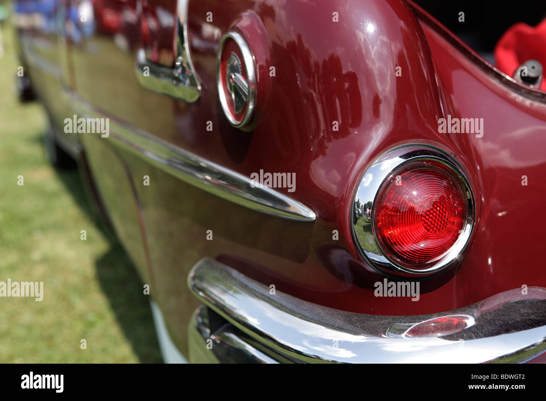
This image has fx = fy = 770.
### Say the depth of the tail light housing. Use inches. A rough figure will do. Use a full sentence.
From where the picture was taken, the tail light housing is about 34 inches away.

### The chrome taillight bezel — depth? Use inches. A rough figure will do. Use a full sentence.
The range from the camera to the chrome taillight bezel is 33 inches.

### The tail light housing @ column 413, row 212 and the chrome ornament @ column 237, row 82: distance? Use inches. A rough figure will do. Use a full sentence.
The straight-line distance between the tail light housing @ column 413, row 212 and the chrome ornament @ column 237, row 82 is 10 inches.

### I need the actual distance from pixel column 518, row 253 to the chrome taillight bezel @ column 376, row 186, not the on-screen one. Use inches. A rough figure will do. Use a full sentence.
Between pixel column 518, row 253 and the chrome taillight bezel @ column 376, row 186, the distance is 8 inches.

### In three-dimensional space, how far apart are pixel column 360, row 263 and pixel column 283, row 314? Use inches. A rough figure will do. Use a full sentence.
The 3D distance between pixel column 360, row 263 and pixel column 283, row 314 comes to 5 inches.

